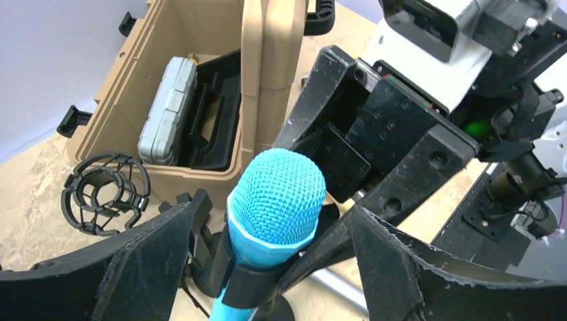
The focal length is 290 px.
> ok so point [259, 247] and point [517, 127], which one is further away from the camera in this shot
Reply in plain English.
The farther one is point [517, 127].
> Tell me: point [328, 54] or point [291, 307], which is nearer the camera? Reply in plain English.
I'd say point [328, 54].
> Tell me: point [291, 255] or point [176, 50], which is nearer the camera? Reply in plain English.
It looks like point [291, 255] is nearer.
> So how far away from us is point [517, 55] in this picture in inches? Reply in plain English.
Depth: 6.5 inches.
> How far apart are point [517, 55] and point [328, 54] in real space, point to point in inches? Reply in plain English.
Estimated: 4.4 inches.
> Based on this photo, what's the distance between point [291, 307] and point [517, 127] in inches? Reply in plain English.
About 15.4 inches apart.
